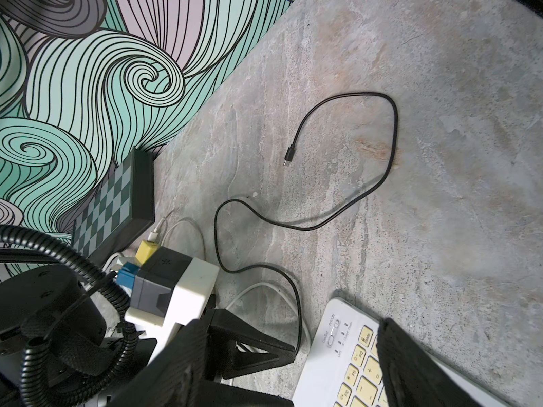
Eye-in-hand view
Question: Which is closer to the camera if you compare pixel <93, 167> and pixel <79, 55>?
Answer: pixel <79, 55>

Question: Pixel <17, 99> and pixel <412, 292>: which of them is farther from the lens?
Answer: pixel <17, 99>

Question: Quick sanity check: pixel <533, 47> more than 38 cm out from the camera?
Answer: no

